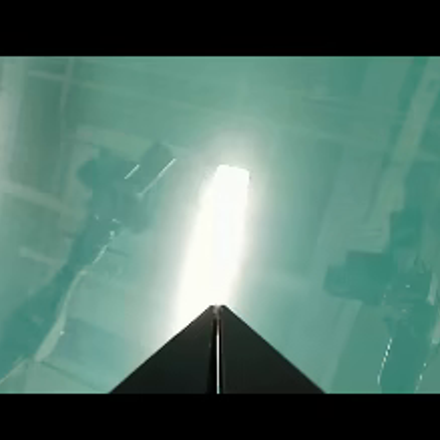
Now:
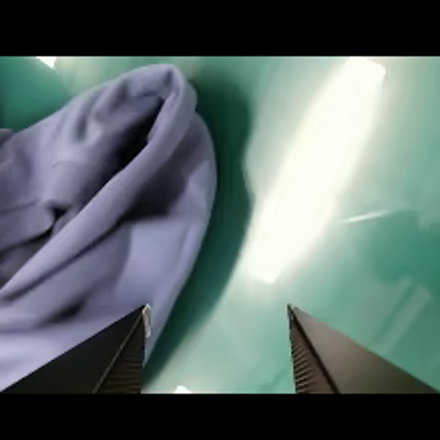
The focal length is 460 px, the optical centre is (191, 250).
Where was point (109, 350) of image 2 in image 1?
on the gripper
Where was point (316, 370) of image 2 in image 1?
on the gripper
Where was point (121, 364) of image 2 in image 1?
on the gripper
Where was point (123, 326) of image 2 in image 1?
on the gripper
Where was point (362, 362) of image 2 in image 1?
on the gripper
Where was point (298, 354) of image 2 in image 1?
on the gripper
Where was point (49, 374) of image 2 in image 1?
on the gripper
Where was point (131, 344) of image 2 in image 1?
on the gripper
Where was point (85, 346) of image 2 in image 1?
on the gripper
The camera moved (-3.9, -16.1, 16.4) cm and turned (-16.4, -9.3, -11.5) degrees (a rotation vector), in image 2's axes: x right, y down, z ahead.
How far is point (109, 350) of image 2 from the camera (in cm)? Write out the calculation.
In image 1: it moves with the camera, so can't triangulate
Estimated depth ~ 12.9 cm
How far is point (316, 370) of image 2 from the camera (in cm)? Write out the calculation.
In image 1: it moves with the camera, so can't triangulate
Estimated depth ~ 13.2 cm
